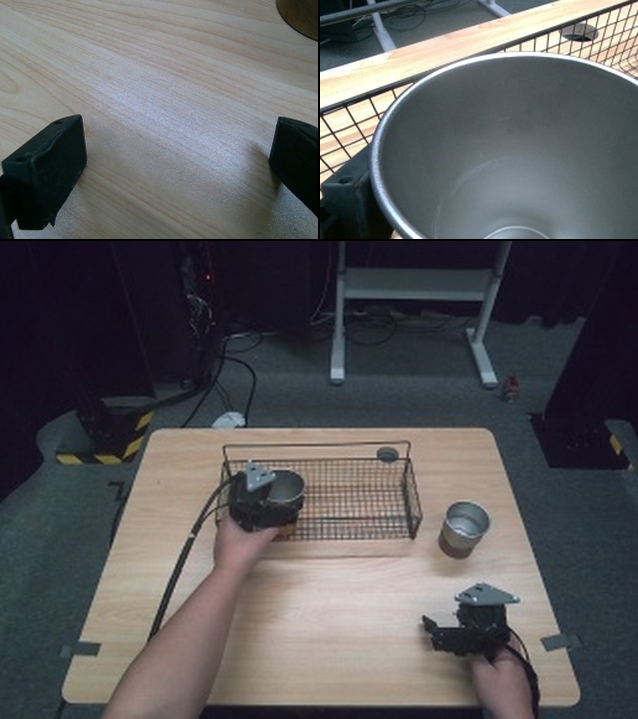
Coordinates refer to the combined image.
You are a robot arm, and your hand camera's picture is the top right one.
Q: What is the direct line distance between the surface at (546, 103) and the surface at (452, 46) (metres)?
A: About 0.242m apart.
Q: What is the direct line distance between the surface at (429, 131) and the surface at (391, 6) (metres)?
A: About 0.074m apart.
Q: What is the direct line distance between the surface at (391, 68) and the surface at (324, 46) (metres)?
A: About 1.561m apart.
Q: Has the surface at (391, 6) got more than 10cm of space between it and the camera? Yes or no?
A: Yes
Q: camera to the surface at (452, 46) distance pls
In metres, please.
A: That's 0.324m.
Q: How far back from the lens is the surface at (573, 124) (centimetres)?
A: It's about 10.2cm away.
